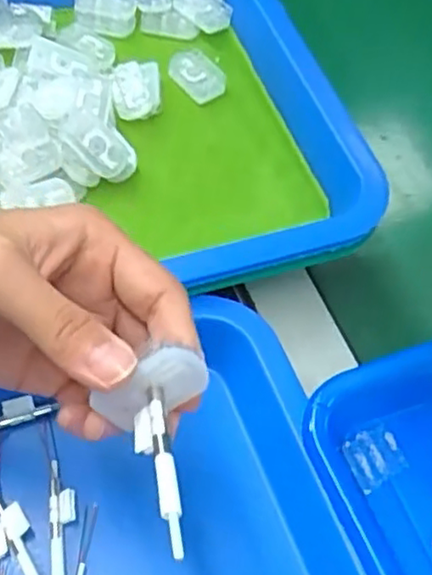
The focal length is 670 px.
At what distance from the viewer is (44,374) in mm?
248

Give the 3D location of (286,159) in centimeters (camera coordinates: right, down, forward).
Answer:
(3.8, -6.9, 40.0)

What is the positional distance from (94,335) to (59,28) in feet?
1.006

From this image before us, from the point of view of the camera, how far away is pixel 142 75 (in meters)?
0.417

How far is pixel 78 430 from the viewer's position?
223mm

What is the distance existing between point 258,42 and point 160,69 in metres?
0.063

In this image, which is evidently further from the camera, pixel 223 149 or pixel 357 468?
pixel 223 149

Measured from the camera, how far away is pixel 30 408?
12.13 inches

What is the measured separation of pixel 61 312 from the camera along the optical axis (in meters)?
0.201

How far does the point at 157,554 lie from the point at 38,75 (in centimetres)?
28.5

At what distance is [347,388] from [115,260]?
5.15 inches

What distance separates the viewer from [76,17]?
1.486 ft

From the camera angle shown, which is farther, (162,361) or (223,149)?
(223,149)

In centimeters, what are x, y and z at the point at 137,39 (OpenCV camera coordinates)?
(-5.1, -15.3, 45.4)

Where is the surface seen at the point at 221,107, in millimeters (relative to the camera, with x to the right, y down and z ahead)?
(1, -103, 422)

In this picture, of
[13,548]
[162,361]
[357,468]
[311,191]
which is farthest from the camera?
[311,191]

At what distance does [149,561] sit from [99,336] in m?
0.139

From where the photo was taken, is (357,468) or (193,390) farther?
(357,468)

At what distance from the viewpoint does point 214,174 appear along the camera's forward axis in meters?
0.391

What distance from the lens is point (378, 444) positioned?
309mm

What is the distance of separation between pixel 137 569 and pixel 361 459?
0.113 meters

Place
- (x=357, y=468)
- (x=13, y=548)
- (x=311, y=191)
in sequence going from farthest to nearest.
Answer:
(x=311, y=191) → (x=357, y=468) → (x=13, y=548)

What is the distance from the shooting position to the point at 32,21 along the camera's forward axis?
1.402 ft
